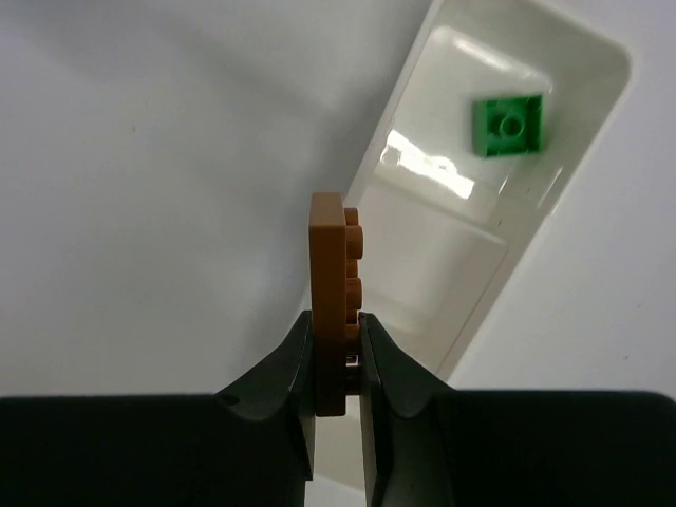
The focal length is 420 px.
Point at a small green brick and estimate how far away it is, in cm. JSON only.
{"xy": [505, 121], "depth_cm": 22.7}
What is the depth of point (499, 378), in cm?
30.1
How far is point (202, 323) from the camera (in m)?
0.29
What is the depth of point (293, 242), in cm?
27.0
